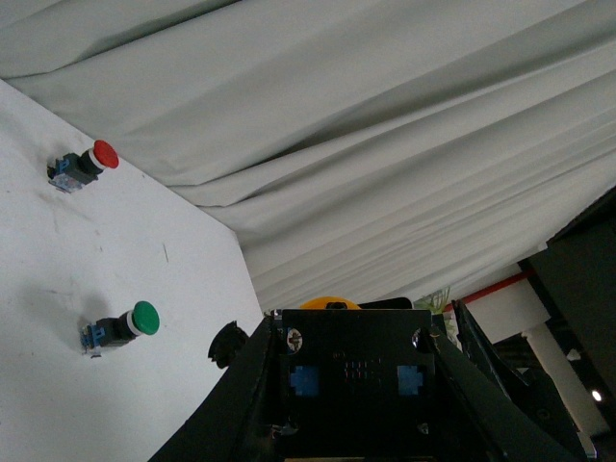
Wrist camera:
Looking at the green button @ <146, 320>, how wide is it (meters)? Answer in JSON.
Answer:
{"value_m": 0.029}
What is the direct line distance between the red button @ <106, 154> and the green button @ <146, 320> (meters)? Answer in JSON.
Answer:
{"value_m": 0.212}
